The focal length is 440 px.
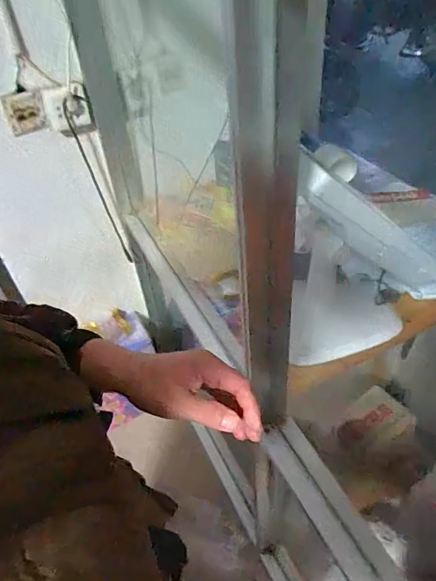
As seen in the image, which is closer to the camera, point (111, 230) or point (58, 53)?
point (58, 53)

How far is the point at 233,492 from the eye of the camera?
131.3 cm

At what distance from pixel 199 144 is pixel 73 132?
1.037 feet

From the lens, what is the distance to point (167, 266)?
1.05 m

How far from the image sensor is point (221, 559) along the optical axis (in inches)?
48.64

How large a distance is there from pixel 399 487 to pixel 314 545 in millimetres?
271

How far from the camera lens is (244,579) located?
1193 mm

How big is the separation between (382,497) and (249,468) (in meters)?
0.37

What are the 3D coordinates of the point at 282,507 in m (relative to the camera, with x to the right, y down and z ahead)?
(0.180, 0.605, 1.252)

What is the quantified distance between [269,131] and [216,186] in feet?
0.64

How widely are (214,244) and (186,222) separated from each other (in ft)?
0.28

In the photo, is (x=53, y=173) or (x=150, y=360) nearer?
(x=150, y=360)

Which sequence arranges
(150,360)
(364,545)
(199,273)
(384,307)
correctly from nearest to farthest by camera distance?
1. (150,360)
2. (364,545)
3. (384,307)
4. (199,273)

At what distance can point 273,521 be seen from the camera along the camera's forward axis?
124.5 centimetres

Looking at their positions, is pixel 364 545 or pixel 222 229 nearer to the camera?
pixel 364 545

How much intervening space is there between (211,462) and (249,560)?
275mm

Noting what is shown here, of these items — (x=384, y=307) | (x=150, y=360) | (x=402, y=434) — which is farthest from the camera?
(x=402, y=434)

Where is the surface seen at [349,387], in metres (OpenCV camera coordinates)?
(0.445, 0.329, 1.516)

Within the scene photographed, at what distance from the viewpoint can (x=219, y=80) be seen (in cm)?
100.0

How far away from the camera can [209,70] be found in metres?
0.99

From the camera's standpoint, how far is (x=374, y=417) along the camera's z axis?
115.6cm

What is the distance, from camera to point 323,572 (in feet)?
3.74

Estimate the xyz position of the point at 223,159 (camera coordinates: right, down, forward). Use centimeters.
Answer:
(1.4, -33.9, 113.6)
